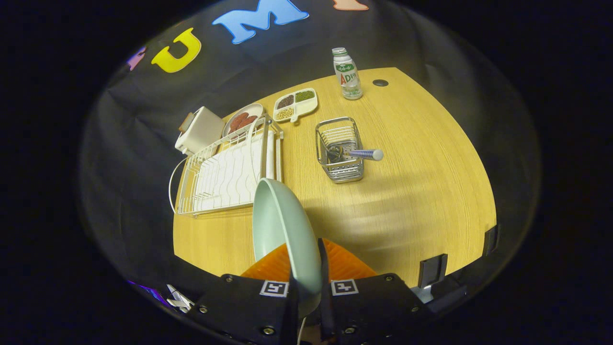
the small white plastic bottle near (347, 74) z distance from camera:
31.5 cm
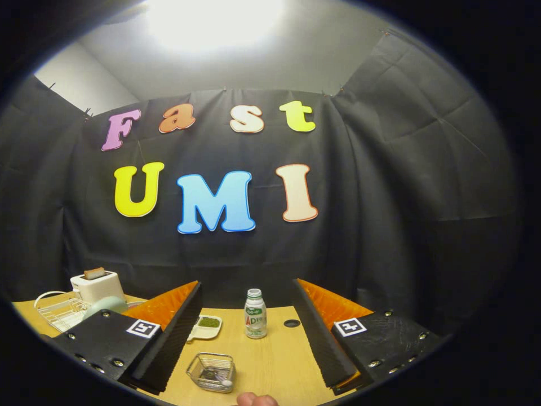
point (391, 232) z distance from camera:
63.0 cm
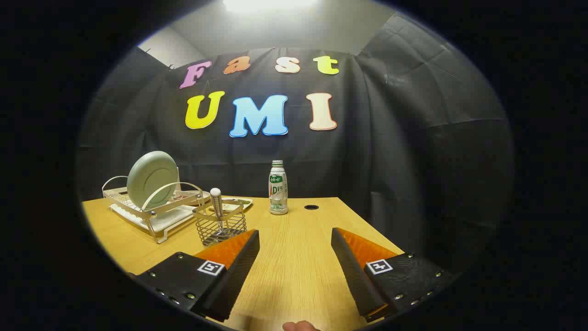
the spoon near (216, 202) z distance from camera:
17.2 cm
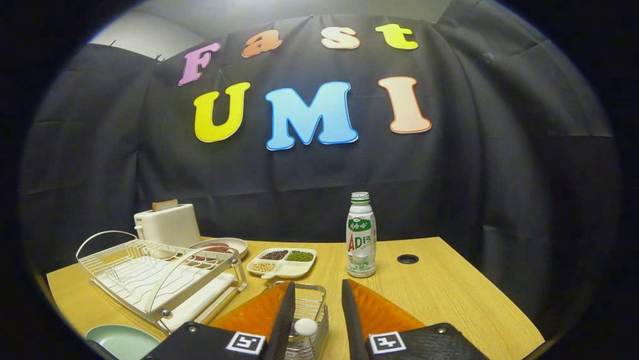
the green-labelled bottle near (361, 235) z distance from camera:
37.8 cm
